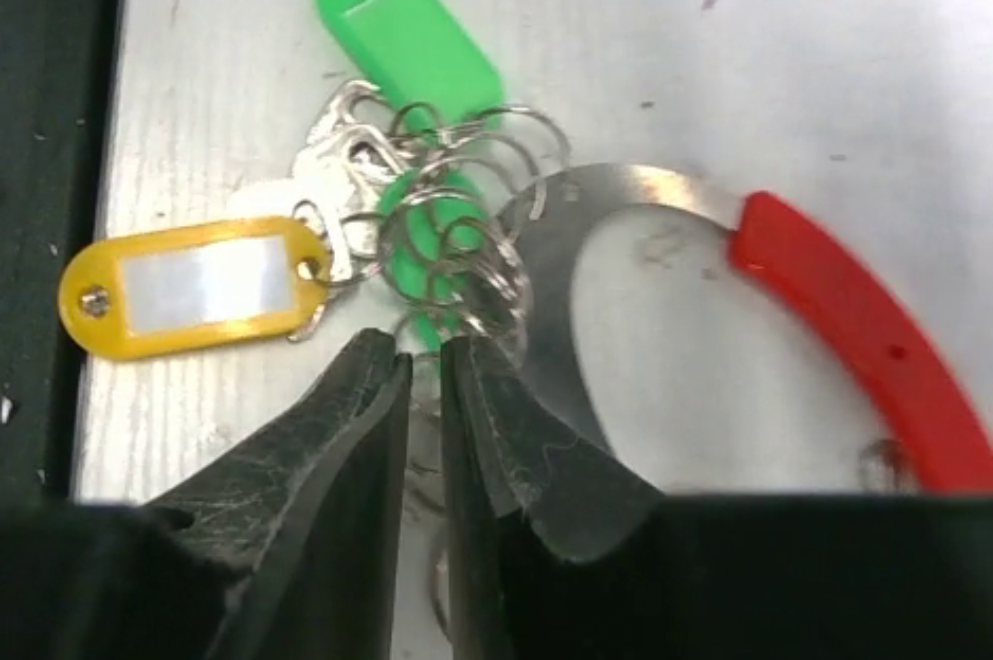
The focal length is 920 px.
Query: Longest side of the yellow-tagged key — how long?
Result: 4.8 cm
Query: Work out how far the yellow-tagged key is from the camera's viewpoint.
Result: 16.9 cm
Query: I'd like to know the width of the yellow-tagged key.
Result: 2.2 cm
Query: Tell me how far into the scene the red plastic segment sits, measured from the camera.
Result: 18.1 cm
